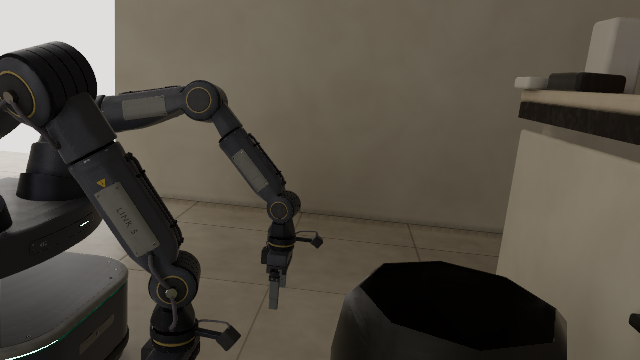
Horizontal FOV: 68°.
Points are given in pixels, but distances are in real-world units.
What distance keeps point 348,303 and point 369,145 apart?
184.9cm

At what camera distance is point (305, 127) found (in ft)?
8.52

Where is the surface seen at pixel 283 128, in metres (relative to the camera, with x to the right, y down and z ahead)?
(-0.200, -0.283, 2.609)

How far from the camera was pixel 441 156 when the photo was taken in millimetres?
2569

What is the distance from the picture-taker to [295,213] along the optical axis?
1117 millimetres

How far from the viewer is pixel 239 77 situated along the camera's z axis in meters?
2.57

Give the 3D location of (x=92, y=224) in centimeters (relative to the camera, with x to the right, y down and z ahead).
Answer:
(-52.8, 10.3, 110.2)

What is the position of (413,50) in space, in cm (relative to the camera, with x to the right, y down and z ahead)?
(48.6, -67.3, 247.0)

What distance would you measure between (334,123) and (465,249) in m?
0.94

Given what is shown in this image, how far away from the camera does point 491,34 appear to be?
2422 millimetres

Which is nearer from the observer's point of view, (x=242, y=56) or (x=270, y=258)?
(x=270, y=258)

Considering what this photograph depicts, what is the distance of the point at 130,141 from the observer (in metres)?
2.70

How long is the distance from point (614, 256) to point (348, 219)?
1817mm

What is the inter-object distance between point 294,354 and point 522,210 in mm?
768

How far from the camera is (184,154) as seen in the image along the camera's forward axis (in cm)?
268.6

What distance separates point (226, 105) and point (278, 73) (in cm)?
148.3

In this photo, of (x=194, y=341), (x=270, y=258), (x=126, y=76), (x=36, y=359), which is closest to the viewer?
(x=194, y=341)

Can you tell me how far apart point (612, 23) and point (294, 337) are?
4.234 ft

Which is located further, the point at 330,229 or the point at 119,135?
the point at 119,135

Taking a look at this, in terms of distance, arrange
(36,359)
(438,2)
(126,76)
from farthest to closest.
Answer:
(126,76)
(438,2)
(36,359)

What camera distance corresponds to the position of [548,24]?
239.1 centimetres

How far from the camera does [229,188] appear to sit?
2.71 meters

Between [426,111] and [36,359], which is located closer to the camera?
[36,359]
